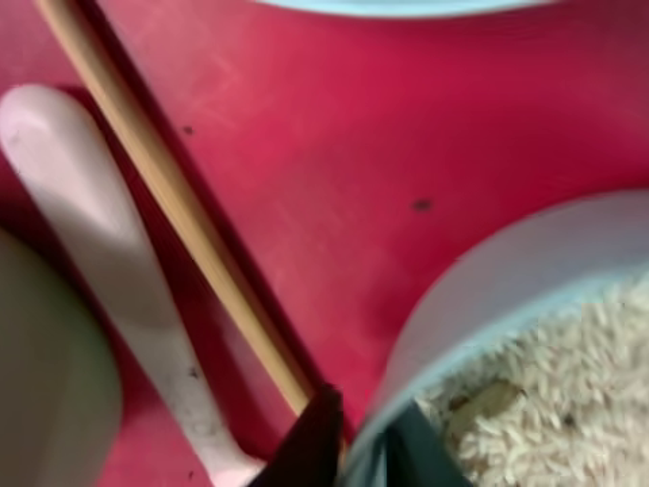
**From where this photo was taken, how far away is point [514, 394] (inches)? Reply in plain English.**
Point [514, 394] sits 3.9in from the camera.

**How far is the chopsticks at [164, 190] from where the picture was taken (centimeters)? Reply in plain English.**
In camera coordinates, the chopsticks at [164, 190] has a depth of 9.7cm.

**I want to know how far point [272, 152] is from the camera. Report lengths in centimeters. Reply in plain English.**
Point [272, 152] appears at a camera distance of 9.4cm.

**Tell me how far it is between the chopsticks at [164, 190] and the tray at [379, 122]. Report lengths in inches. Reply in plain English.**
Going straight from the chopsticks at [164, 190] to the tray at [379, 122] covers 1.9in.

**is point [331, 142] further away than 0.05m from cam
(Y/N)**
Y

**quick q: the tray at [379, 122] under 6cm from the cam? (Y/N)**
N

